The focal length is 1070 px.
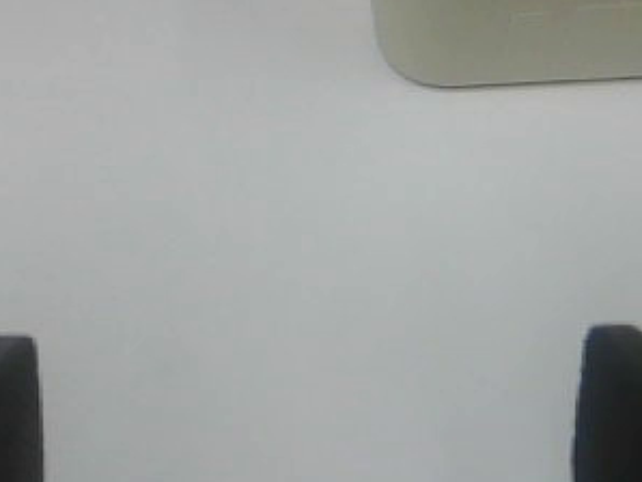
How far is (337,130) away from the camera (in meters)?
0.461

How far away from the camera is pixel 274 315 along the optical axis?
0.412 meters

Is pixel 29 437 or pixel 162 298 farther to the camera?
pixel 162 298

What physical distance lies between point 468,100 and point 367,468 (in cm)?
17.2

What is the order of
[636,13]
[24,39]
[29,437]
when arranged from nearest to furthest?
[29,437] → [636,13] → [24,39]

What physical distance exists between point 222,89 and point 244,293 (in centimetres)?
10.6

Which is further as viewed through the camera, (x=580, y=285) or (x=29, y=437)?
(x=580, y=285)

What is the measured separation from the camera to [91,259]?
0.427 meters

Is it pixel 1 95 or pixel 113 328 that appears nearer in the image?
pixel 113 328

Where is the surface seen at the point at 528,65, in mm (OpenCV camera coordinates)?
(89, -75, 457)

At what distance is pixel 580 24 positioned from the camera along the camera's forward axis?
43.4 cm

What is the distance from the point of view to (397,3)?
435 millimetres

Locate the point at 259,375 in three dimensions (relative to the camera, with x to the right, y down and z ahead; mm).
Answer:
(-22, 48, 398)

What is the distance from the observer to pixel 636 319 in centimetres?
40.7

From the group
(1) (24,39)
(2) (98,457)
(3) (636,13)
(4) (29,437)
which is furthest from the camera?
(1) (24,39)

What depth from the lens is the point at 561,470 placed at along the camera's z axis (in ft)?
1.234

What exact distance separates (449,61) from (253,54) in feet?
0.302

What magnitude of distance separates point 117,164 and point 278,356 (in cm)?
11.5

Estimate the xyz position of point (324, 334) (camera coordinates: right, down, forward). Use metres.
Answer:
(0.001, 0.035, 0.406)

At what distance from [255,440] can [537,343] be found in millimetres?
108

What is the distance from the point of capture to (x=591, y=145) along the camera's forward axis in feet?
1.484

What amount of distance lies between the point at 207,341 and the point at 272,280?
3.5 cm

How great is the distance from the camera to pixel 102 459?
382 mm
